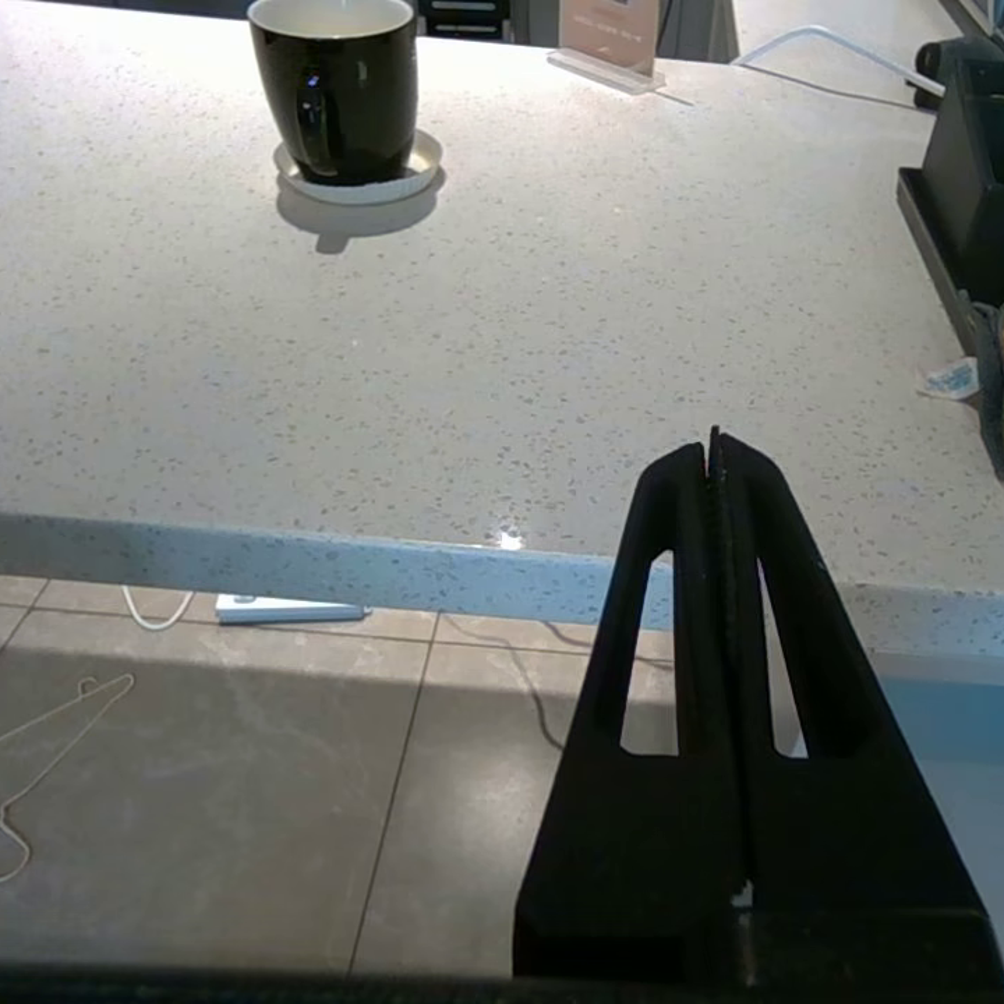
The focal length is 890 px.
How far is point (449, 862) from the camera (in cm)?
112.7
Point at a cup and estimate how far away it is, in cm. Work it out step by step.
Position in the image: (331, 43)
Edges: (265, 92), (417, 92)
Apparent span = 417 - 265 = 152 px
Actual span ≈ 8.3 cm
Distance from the camera = focal length × actual span / apparent span = 890 × 8.3 / 152 = 48.6 cm
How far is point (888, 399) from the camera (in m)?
0.42
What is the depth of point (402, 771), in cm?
120.0
